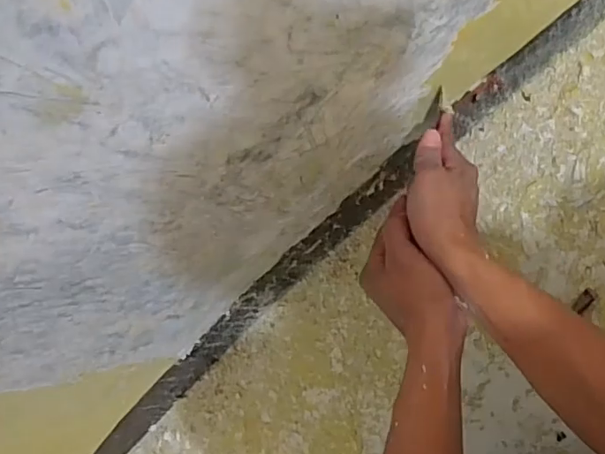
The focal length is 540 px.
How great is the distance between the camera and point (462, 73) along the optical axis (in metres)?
0.457

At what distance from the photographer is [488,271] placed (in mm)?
384

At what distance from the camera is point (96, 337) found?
0.482 m

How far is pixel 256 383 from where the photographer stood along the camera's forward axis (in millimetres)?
730

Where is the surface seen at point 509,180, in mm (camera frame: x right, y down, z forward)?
(226, -52, 565)

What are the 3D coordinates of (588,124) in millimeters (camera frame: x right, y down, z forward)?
(306, -116, 523)

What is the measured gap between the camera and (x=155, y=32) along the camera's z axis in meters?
0.244

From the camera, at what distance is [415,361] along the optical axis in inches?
15.77

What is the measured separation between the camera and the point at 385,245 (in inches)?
17.14

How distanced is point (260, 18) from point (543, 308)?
0.893 feet

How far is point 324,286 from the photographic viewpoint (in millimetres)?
674

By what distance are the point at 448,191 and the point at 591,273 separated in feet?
0.752

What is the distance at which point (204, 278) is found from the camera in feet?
1.734

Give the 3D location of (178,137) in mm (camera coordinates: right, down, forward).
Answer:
(-78, -54, 324)
